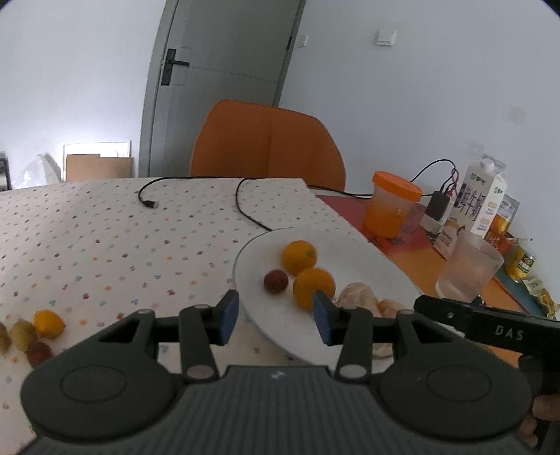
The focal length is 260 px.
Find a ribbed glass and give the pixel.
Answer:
(469, 270)

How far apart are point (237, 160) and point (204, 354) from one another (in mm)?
646

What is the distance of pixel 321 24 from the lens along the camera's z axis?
1.150 meters

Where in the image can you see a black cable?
[237, 201]

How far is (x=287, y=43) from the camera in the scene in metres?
1.398

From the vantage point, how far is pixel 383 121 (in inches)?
36.96

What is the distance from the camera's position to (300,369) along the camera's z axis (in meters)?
0.061

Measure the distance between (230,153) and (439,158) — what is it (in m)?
0.693

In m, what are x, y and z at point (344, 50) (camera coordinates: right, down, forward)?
(0.332, -0.926, 1.046)

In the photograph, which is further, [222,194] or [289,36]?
[289,36]

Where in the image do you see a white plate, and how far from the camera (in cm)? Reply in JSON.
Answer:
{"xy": [350, 245], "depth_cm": 32.5}

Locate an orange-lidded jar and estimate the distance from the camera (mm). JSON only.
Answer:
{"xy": [390, 207], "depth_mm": 438}

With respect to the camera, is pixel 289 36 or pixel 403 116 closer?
pixel 403 116

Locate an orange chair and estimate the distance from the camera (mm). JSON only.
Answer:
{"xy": [270, 140], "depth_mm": 730}

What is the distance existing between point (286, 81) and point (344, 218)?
141.8 centimetres

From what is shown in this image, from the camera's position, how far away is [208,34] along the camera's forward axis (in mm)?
1165

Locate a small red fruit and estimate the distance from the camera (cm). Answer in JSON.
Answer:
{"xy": [275, 281], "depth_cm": 25.0}

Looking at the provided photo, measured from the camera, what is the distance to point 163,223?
32.5cm

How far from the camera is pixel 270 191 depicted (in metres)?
0.494

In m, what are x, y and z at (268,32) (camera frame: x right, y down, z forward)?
(-0.067, -1.299, 1.300)

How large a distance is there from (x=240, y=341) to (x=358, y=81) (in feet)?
3.946

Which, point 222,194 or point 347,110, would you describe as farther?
point 347,110

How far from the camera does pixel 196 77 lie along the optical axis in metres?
1.294
